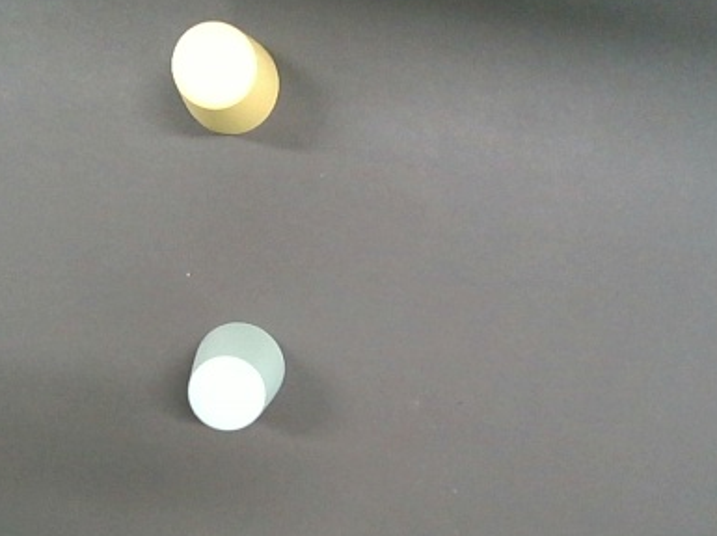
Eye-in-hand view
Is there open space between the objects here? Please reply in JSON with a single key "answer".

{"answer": "yes"}

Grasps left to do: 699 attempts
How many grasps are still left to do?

699 attempts

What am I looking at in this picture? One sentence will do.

Two cup-shaped objects, one yellow and one pale mint, stand apart on a plain grey surface with their bright round ends facing the camera.

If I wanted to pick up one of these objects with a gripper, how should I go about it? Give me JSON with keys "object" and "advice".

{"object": "yellow cup-shaped object", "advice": "Come down from above, close gently on opposite sides of its round body, and lift straight up without squeezing hard."}

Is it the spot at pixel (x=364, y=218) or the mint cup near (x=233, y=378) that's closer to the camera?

The mint cup near (x=233, y=378)

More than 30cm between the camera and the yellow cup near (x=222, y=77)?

Yes

